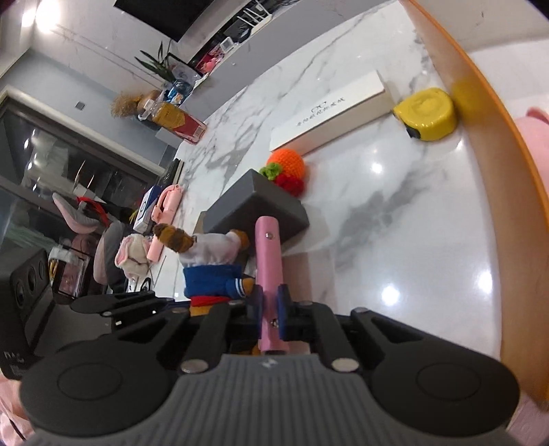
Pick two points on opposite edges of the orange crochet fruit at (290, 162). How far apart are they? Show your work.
Physical size ≈ 4.0 cm
Endpoints: (272, 153), (305, 170)
Size in pixels = √((305 − 272)² + (170 − 153)²) = 37 px
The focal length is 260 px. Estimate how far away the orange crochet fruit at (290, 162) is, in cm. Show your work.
Distance from the camera = focal length × physical size ÷ size in pixels = 260 × 4.0 ÷ 37 = 28.1 cm
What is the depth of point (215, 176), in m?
0.474
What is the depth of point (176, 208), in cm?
56.2
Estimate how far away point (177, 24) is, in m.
1.403
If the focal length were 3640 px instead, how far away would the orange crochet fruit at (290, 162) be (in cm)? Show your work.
Distance from the camera = focal length × physical size ÷ size in pixels = 3640 × 4.0 ÷ 37 = 393.5 cm
